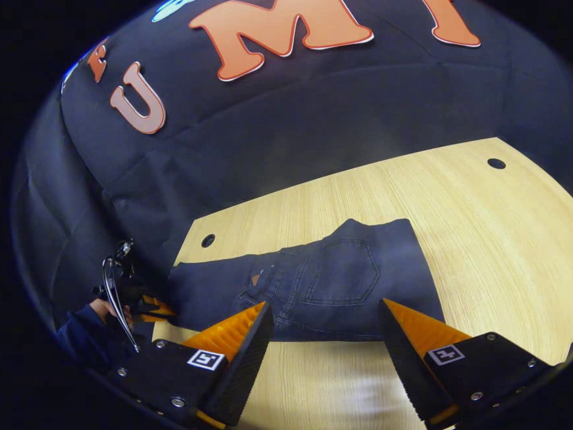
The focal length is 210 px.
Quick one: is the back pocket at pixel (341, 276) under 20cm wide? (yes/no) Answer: Yes
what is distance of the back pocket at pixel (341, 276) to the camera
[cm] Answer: 28.3cm
